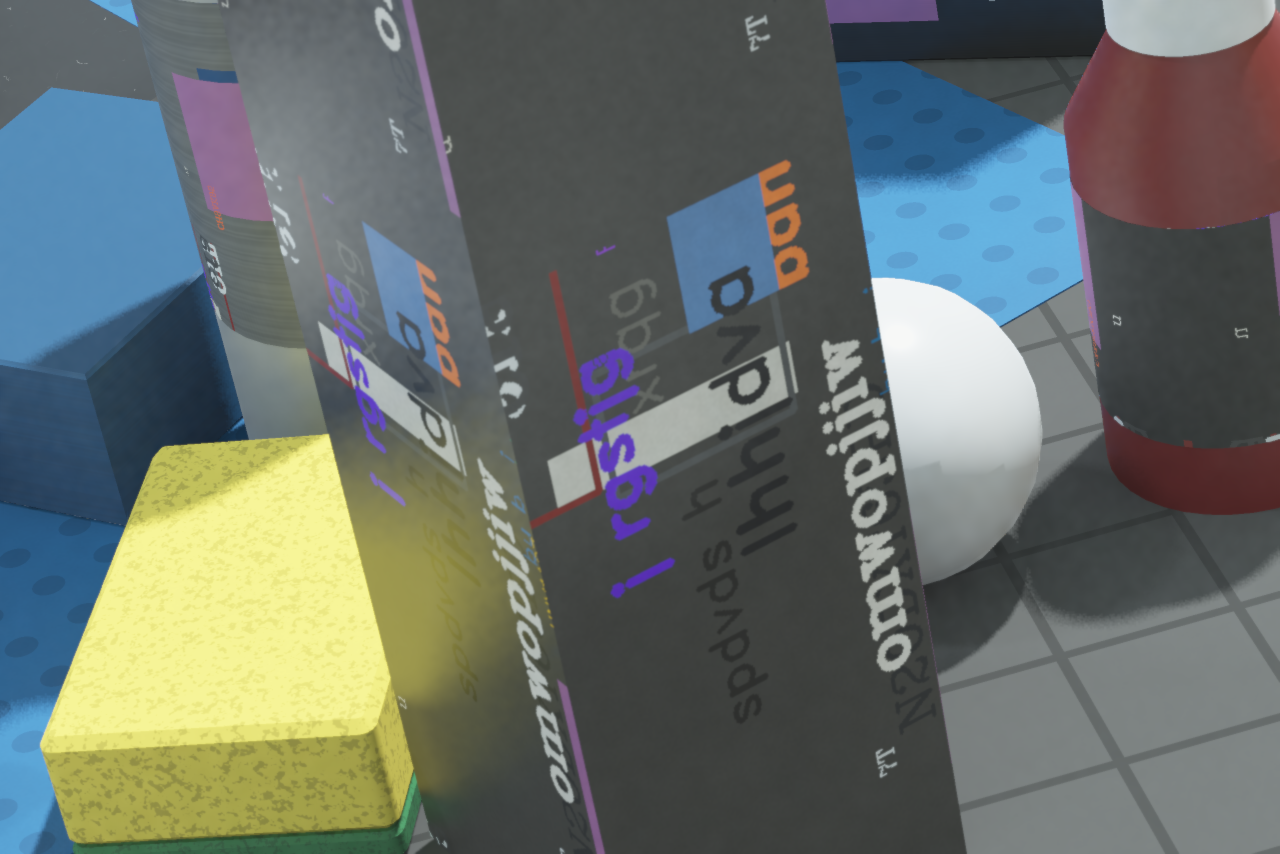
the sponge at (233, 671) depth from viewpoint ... 28.5 in.
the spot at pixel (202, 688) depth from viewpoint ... 28.4 in.
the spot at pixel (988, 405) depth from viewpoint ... 28.9 in.
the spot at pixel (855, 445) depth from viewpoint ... 25.4 in.
